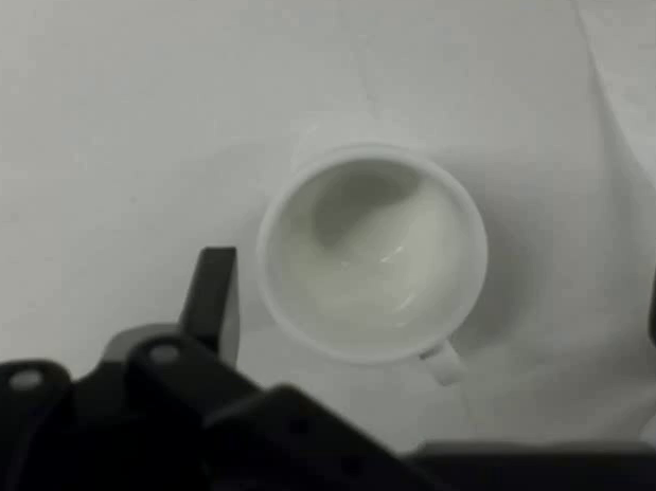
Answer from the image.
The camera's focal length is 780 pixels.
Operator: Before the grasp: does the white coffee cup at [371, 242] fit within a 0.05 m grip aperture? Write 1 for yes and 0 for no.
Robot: 0
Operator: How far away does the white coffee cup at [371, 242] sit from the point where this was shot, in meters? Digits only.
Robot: 0.260
